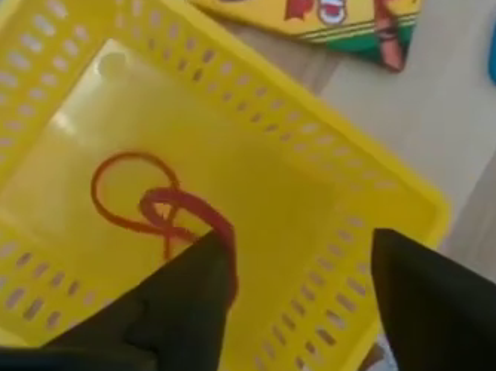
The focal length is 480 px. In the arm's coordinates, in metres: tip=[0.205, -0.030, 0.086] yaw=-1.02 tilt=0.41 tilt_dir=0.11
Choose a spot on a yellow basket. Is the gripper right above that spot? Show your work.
Yellow basket: at (101, 73)
Where the gripper would land: (245, 214)
Offset right in the picture ≈ -0.058 m
Offset up in the picture ≈ 0.058 m
Picture right, in the arm's axes = (cos(yaw), sin(yaw)) = (cos(-1.02), sin(-1.02)) = (0.523, -0.852)
Picture up, in the arm's axes = (-sin(yaw), cos(yaw)) = (0.852, 0.523)
Move = offset right × picture right + offset up × picture up = -0.058 × (0.523, -0.852) + 0.058 × (0.852, 0.523) = (0.019, 0.080) m
Target = tip + move = (0.205, -0.030) + (0.019, 0.080) = (0.224, 0.050) m
Length of the move = √(0.019² + 0.080²) = 0.082 m
Lined up (within 0.02 m)? 0.082 ≥ 0.02, so no
